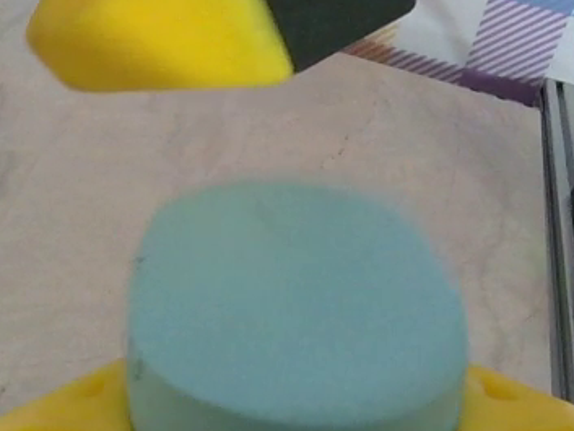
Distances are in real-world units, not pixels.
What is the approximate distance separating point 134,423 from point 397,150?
49.9 cm

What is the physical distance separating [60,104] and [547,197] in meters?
0.413

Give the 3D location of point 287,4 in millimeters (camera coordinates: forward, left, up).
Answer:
(95, 0, 32)

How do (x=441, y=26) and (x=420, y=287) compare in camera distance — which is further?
(x=441, y=26)

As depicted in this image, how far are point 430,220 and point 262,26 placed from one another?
0.408m

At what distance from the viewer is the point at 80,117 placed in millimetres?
511

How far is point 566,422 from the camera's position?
0.070 m

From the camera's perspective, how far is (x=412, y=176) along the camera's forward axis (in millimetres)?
524

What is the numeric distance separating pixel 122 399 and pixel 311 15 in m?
0.063

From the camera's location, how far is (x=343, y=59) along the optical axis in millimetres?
667

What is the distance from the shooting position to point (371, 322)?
7.0 centimetres

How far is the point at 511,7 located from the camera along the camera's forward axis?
26.61 inches

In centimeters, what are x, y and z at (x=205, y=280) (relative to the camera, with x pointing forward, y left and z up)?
(7.5, 0.9, -0.7)

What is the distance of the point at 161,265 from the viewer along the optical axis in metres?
0.077

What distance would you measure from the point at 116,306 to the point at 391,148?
279 millimetres

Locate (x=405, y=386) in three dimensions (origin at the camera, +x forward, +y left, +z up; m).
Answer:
(0.063, -0.011, -0.016)

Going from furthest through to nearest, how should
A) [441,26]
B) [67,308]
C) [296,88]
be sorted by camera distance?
[441,26]
[296,88]
[67,308]

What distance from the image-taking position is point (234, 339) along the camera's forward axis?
6.7 cm

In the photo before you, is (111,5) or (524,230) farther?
(524,230)

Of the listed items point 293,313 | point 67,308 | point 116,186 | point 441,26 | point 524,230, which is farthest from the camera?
point 441,26

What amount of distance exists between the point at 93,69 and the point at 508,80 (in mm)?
702

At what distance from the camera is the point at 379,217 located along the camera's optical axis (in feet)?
0.293

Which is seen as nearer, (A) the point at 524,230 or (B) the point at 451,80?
(A) the point at 524,230
